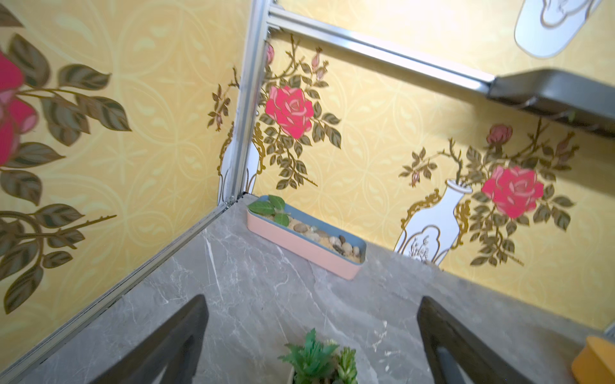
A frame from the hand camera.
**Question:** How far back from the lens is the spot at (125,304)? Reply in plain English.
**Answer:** It's roughly 27.5cm from the lens.

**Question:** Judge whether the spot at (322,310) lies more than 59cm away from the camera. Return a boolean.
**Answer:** False

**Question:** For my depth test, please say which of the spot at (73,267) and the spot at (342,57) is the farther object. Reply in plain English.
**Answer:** The spot at (342,57) is more distant.

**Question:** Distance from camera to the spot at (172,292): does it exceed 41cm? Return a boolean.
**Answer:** False

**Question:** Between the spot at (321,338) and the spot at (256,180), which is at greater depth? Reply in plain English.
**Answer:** Farther: the spot at (256,180)

